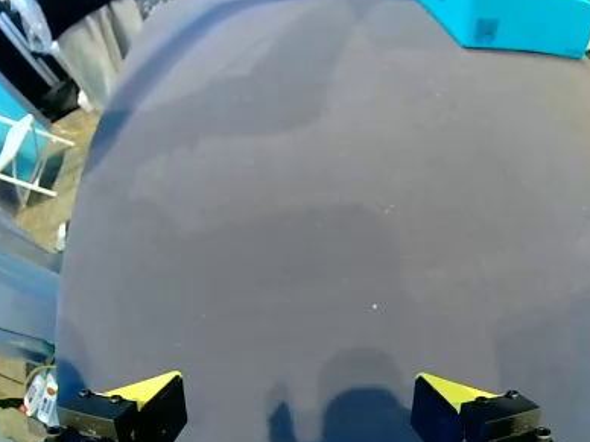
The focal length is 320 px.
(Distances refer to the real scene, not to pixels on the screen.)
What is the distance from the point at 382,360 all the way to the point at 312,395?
2.64 inches

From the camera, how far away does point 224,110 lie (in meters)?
0.423

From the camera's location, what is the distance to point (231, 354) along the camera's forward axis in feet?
0.887

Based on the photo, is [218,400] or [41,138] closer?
[218,400]

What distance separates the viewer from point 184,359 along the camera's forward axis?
27.6 centimetres

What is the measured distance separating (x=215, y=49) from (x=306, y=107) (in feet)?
0.875

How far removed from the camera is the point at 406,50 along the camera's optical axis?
422mm

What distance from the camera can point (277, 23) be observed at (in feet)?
1.716

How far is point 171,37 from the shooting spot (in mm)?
601

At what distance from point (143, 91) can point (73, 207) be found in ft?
0.793

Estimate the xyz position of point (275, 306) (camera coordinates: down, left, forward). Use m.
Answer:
(0.077, 0.018, 0.284)

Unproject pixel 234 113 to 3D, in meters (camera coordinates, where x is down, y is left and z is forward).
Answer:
(-0.149, 0.081, 0.416)

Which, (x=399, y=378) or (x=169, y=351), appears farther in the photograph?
(x=169, y=351)

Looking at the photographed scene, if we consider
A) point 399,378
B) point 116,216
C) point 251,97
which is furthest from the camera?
point 251,97

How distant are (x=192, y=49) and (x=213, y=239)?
1.422 feet

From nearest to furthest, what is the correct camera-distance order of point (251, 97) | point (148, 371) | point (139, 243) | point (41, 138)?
point (148, 371), point (139, 243), point (251, 97), point (41, 138)

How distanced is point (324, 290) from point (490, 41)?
47.7 cm

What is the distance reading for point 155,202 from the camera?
1.219 ft

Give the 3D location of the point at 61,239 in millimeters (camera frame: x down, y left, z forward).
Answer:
(37, 879, 974)

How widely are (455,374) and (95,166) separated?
0.554 m

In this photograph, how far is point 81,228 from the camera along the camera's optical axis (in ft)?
1.265

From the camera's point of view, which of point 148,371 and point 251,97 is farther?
point 251,97

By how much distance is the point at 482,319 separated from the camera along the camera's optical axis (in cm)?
24.0
